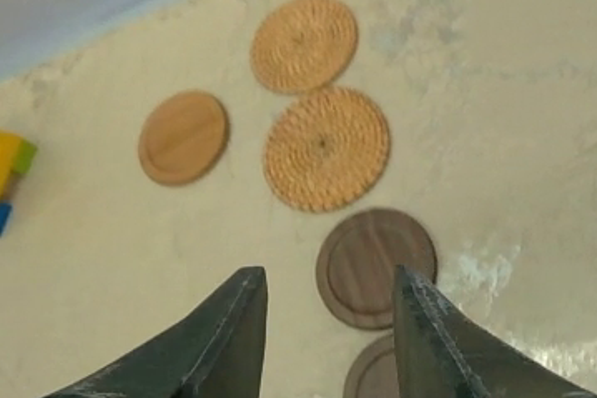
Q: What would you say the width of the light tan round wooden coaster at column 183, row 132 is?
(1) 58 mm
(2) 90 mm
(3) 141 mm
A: 2
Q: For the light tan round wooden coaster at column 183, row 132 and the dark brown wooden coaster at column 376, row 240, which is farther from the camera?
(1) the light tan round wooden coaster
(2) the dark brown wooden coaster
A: 1
